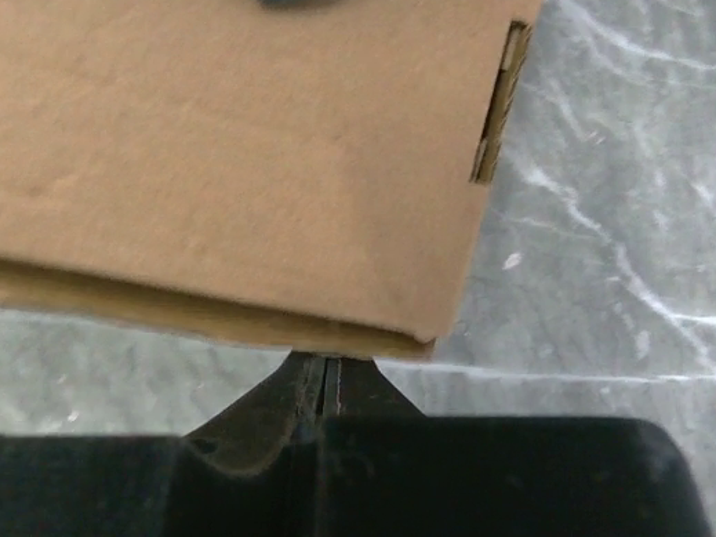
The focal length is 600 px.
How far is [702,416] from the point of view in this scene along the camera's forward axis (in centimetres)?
19.9

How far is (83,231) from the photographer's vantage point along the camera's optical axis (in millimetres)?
97

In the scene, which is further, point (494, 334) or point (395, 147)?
point (494, 334)

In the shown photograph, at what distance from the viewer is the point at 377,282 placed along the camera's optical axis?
10.9 cm

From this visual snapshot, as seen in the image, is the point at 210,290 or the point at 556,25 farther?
the point at 556,25

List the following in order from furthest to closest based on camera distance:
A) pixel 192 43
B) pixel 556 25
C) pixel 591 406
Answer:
pixel 591 406
pixel 556 25
pixel 192 43

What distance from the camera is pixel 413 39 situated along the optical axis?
0.336 feet

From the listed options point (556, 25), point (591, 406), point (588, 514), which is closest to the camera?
point (588, 514)

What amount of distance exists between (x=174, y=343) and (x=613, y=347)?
131 millimetres

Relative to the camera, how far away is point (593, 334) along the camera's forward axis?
18.3cm

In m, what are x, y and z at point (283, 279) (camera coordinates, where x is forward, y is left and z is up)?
(0.106, 0.013, -0.002)

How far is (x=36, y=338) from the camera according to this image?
0.147 m

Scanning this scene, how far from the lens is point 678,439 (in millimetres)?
199

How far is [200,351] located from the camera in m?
0.157

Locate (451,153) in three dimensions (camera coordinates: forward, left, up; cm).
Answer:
(10.8, -1.7, 2.1)

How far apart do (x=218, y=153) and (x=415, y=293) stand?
43mm

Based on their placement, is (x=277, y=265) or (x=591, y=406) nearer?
(x=277, y=265)

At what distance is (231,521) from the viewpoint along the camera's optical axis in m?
0.047

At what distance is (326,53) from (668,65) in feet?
0.399

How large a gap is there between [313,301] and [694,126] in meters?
0.138

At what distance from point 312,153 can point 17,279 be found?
0.174ft

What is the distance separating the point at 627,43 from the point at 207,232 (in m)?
0.134

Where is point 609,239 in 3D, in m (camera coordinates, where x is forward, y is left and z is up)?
(0.178, -0.075, 0.009)
